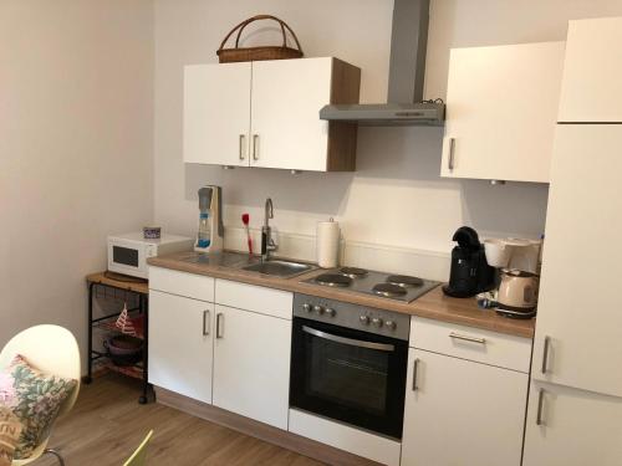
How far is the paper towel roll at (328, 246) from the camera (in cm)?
298.6
